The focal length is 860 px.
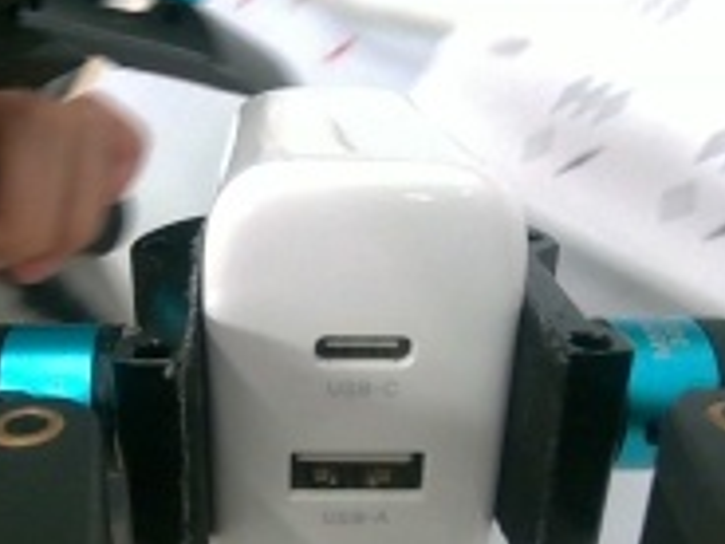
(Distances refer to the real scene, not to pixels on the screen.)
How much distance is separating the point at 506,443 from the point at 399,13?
24.5 cm

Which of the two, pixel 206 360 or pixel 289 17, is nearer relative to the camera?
pixel 206 360

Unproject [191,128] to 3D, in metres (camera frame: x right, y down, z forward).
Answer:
(-0.082, -0.068, 0.407)

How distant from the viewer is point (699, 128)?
0.186 m

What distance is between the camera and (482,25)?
0.802 ft

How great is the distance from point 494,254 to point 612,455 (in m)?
0.023

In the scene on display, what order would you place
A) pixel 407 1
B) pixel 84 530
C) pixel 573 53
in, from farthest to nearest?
pixel 407 1, pixel 573 53, pixel 84 530

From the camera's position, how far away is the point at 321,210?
0.283 feet

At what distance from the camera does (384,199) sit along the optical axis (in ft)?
0.283

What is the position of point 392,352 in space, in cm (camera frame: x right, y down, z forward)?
(0.3, 0.9, 9.1)

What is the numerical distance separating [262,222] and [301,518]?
0.035m

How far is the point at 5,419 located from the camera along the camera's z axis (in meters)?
0.071

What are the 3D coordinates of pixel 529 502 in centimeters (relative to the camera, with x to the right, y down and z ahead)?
(1.8, 2.5, 9.2)

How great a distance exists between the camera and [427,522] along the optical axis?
0.097m

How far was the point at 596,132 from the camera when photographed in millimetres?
204

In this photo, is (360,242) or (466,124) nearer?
(360,242)

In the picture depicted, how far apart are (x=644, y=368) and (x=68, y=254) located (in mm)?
181

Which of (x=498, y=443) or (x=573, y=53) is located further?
(x=573, y=53)

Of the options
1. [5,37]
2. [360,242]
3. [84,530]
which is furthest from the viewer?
[5,37]

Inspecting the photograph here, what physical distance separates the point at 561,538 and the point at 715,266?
98 millimetres

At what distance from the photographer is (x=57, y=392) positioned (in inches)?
3.31

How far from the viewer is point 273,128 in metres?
0.102
